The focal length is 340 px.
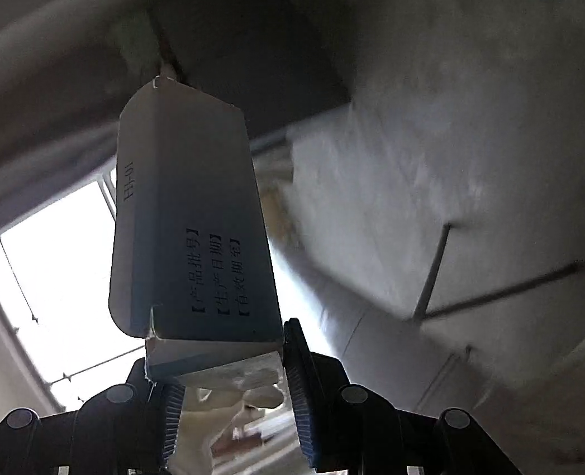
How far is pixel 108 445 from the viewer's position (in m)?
0.054

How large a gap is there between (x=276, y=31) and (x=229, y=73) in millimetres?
199

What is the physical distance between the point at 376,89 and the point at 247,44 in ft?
1.223

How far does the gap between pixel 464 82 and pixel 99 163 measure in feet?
3.279

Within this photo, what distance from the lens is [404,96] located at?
0.710m

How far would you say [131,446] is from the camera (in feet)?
0.194

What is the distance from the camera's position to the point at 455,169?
2.192ft

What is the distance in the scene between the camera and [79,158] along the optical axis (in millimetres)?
945

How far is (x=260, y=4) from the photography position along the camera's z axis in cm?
84.7

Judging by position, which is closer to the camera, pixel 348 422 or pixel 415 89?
pixel 348 422

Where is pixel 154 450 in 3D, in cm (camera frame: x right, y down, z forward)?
(-2.8, 4.7, 6.1)

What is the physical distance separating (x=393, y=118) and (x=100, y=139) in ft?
2.871

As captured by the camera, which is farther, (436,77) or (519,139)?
(436,77)

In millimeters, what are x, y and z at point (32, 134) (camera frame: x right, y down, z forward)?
(-795, -340, 822)

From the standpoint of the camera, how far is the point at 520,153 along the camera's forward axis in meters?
0.485

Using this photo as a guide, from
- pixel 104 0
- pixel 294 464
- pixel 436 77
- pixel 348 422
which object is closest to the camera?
pixel 348 422

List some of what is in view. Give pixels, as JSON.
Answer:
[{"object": "blue medicine box", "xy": [189, 220]}]

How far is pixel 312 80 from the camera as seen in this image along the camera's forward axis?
89.4 cm
